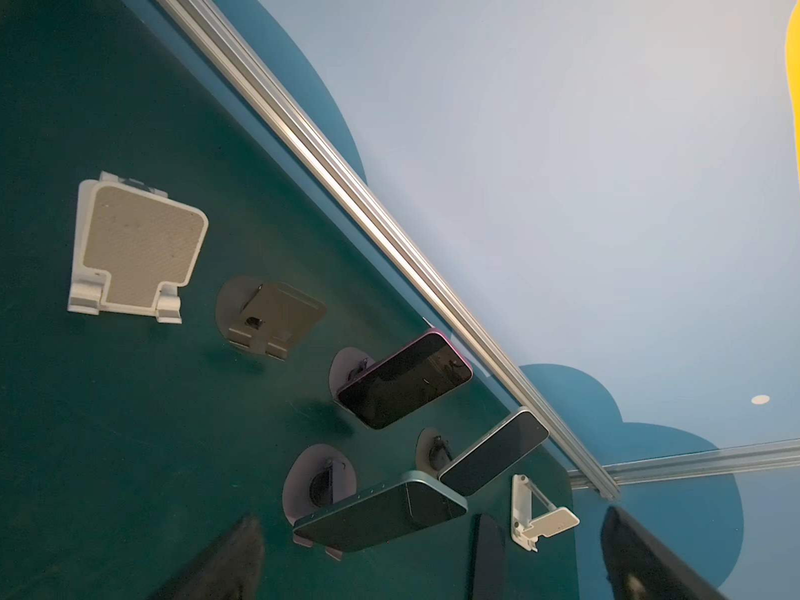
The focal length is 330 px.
distance from the light-edged phone at pixel (405,505) to the purple-edged phone at pixel (425,369) is roughly 0.124 m
From the image, the width of the purple-edged phone at pixel (425,369) is estimated at 0.066 m.
A string stretched from the white stand at pixel (559,519) to the grey round-based phone stand at pixel (319,463) would measure 0.412 m.
